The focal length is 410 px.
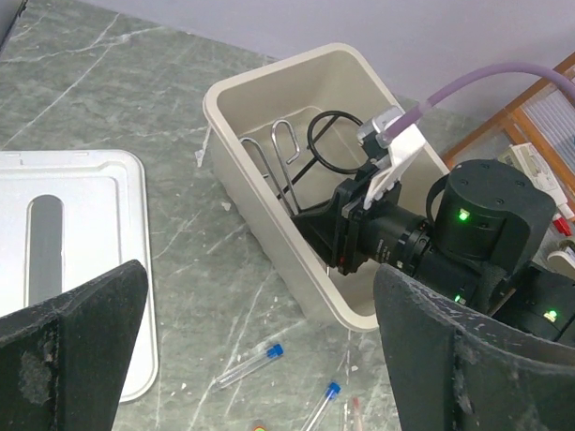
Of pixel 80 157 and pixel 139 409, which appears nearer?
pixel 139 409

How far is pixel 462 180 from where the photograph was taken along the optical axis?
29.1 cm

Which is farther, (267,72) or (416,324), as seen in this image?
(267,72)

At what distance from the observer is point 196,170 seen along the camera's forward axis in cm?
53.4

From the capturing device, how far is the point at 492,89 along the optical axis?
668 millimetres

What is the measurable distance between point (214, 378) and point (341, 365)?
0.155m

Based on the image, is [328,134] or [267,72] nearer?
[267,72]

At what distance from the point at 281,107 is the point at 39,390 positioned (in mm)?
482

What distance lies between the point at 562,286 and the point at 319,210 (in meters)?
0.213

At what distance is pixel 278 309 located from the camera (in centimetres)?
49.6

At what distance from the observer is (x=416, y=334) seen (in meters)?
0.104

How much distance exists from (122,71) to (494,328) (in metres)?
0.587

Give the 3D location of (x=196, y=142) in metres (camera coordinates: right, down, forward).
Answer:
(-0.124, -0.099, 0.549)

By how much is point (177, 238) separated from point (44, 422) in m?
0.419

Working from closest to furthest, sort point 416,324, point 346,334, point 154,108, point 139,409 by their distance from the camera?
point 416,324
point 139,409
point 346,334
point 154,108

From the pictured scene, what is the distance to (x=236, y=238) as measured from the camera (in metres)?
0.514

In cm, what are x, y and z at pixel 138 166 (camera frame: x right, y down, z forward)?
(-18.6, -6.1, 50.0)

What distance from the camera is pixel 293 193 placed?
0.550 meters

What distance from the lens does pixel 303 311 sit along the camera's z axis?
491 mm

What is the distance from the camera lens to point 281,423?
1.472ft

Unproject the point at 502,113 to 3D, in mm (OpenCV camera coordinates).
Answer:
(276, -131, 527)

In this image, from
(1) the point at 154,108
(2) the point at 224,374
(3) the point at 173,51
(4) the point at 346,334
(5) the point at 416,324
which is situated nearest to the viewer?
(5) the point at 416,324

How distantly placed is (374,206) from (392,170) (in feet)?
0.137
